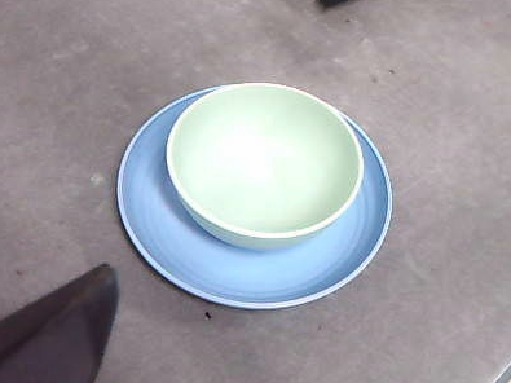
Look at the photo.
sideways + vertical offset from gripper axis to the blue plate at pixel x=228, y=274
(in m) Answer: left: 0.076 m, down: 0.160 m
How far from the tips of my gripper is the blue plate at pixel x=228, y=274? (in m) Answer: approx. 0.299 m
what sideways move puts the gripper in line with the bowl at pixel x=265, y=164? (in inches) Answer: left: 2.3 in
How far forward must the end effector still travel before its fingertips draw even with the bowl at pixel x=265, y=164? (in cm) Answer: approx. 33.0 cm
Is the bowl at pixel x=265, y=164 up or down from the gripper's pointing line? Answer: down
